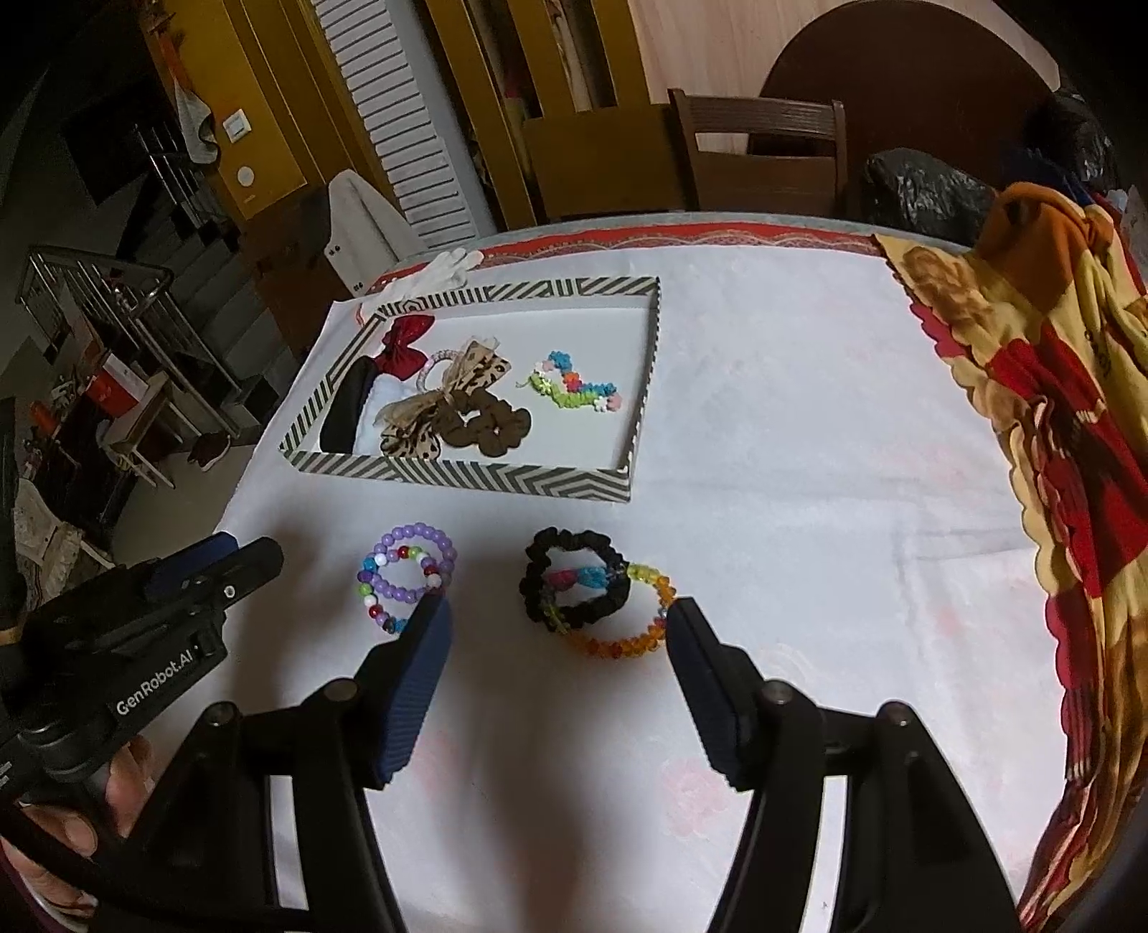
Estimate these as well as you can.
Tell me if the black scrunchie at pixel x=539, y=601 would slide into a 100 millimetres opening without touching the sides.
Yes
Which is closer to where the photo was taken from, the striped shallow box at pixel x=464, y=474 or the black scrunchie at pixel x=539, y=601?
black scrunchie
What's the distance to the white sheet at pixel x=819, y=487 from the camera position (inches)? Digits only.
10.0
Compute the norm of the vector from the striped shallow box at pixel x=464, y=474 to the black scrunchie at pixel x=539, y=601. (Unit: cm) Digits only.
10.5
